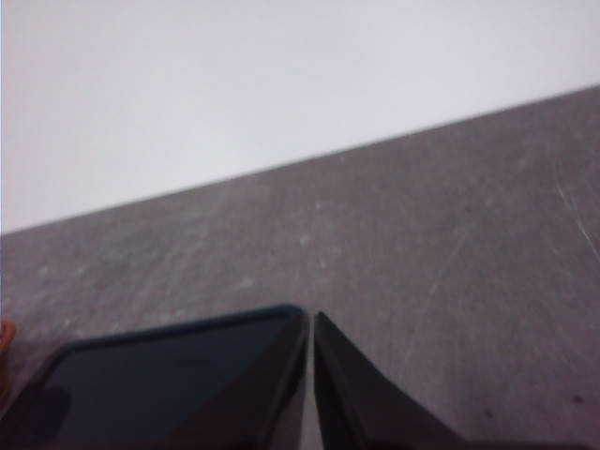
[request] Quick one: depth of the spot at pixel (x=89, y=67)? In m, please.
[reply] I'd estimate 0.693 m.
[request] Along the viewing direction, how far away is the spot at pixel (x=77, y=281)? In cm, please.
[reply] About 58.0 cm.
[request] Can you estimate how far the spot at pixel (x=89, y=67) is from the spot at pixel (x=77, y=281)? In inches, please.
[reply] My estimate is 13.9 in.
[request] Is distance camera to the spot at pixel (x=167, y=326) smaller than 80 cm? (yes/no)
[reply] Yes.
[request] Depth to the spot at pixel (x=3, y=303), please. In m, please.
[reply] Looks like 0.585 m.
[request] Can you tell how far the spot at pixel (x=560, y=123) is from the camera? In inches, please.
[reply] It's roughly 23.5 in from the lens.
